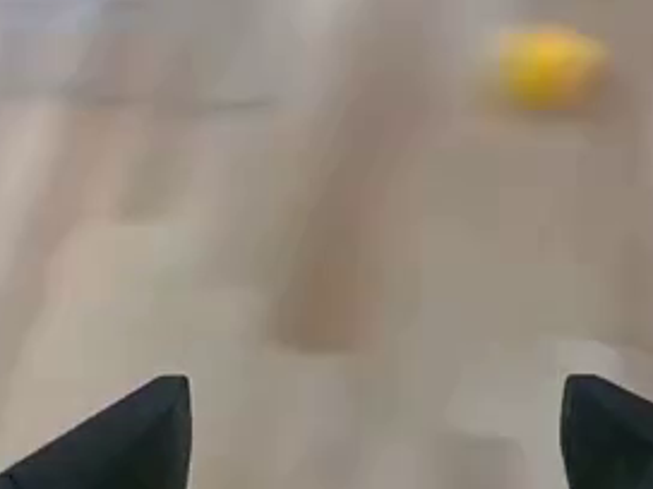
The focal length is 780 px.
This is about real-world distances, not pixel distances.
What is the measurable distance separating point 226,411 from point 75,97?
0.575 ft

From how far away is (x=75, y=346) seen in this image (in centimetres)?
32.3

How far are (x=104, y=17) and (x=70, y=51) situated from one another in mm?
26

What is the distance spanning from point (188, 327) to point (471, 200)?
5.46 inches

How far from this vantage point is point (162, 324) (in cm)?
32.8

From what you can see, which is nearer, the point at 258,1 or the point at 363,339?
the point at 363,339

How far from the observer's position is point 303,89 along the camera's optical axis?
15.07 inches

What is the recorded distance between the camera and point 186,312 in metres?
0.330

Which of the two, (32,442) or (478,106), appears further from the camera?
(478,106)

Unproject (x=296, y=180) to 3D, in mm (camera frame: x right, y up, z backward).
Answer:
(-14, 29, -360)

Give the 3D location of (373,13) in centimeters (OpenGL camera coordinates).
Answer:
(2.4, 11.8, -40.4)

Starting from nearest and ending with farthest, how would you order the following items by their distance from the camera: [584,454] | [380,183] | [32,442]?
[584,454] → [32,442] → [380,183]

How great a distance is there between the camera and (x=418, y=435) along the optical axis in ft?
1.010

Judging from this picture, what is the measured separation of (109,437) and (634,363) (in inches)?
11.23

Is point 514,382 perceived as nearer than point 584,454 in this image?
No

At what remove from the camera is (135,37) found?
39.7cm

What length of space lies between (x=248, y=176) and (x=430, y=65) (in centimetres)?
10.8

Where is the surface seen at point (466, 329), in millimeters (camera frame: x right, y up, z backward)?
(59, -36, -328)

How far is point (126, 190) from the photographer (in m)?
0.357

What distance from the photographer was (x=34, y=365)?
31.9cm

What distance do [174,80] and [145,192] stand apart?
0.210ft

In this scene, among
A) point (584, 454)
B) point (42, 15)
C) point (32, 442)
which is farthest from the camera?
point (42, 15)

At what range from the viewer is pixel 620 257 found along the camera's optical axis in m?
0.343
